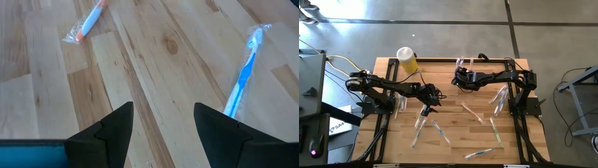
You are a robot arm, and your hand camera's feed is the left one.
Only counting the approach direction, the wrapped teal toothbrush located at (x=241, y=82) is forward of the fingertip plane by 9.1 cm.
Measured left/right from the fingertips, the wrapped teal toothbrush located at (x=241, y=82) sits 11.0 cm right.
